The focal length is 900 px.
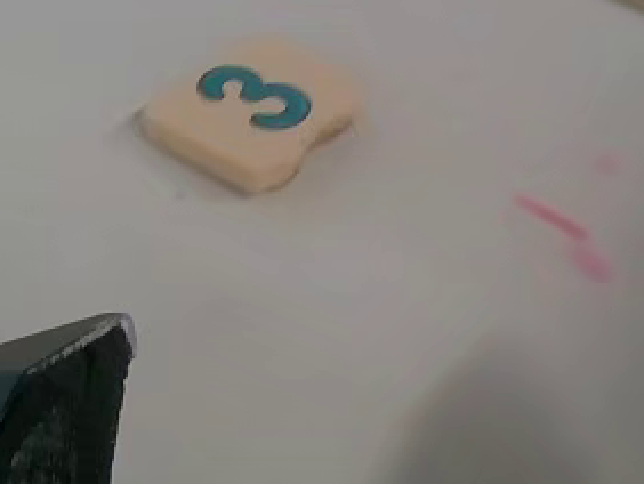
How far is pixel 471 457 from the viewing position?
0.134m

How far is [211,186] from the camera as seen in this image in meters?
0.169

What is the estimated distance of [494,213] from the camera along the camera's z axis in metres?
0.176

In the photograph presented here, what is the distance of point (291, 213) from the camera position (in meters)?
0.168

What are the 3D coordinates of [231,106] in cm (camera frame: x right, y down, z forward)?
(-1.7, -2.6, 17.2)

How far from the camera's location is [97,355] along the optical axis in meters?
0.093

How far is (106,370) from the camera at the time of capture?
0.313 ft

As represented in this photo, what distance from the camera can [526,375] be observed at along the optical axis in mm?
147

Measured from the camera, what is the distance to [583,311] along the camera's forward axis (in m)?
0.160

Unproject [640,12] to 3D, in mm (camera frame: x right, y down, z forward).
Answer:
(87, -63, 242)

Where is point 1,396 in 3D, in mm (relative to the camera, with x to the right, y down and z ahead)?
(-25, 12, 71)

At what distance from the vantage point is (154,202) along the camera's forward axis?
0.165 metres

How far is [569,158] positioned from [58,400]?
14.0cm
